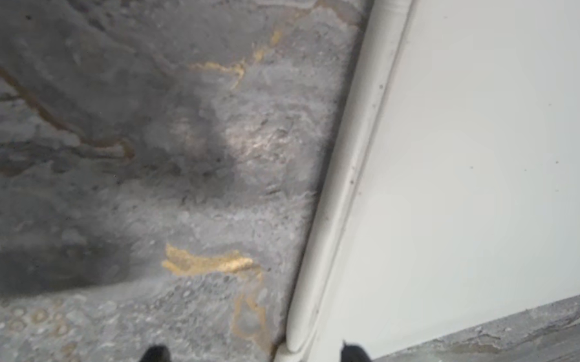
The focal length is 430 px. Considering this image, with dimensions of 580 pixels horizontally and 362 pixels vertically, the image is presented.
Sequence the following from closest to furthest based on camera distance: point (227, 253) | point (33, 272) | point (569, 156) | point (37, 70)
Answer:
1. point (37, 70)
2. point (33, 272)
3. point (227, 253)
4. point (569, 156)

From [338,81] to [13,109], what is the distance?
0.236 feet

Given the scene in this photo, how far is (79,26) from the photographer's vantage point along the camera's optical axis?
0.251ft

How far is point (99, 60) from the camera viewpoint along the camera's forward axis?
0.081 metres

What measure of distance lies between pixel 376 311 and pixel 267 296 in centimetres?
4.9

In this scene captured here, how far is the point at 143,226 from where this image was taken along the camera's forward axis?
0.106 metres

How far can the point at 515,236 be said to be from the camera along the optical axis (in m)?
0.183

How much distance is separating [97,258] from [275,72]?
60mm

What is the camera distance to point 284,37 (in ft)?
0.316

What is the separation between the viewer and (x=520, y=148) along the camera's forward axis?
152mm

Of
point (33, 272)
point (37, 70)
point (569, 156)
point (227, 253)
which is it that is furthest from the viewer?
point (569, 156)

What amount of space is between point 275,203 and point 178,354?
0.176 feet

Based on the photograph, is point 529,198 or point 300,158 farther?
point 529,198

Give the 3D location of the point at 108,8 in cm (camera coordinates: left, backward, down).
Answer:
(3.4, -7.7, -3.1)

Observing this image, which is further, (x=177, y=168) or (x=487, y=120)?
(x=487, y=120)

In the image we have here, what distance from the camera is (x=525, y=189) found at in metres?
0.167

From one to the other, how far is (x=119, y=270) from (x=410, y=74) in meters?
0.088

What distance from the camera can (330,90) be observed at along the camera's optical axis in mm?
108

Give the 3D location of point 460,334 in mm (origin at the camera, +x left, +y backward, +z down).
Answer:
(-78, -215, 65)

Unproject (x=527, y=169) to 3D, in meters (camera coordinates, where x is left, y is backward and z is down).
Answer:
(-0.083, -0.161, -0.005)

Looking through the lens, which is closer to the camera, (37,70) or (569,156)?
(37,70)

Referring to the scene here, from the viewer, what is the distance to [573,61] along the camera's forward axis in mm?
141
